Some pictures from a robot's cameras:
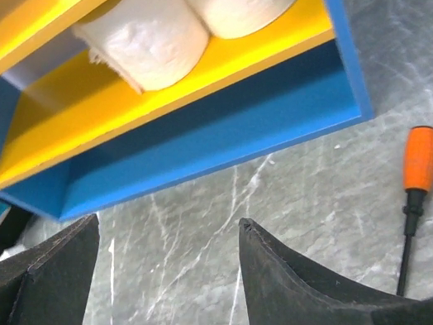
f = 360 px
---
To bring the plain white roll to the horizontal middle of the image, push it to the right.
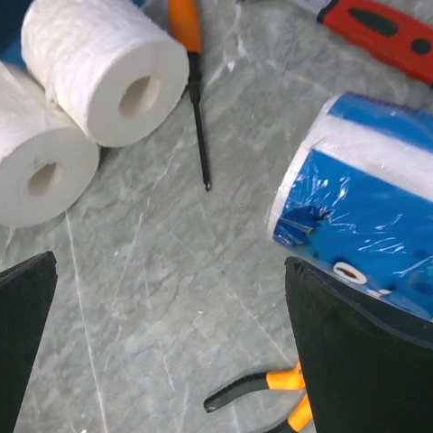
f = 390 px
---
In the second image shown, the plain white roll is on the left.
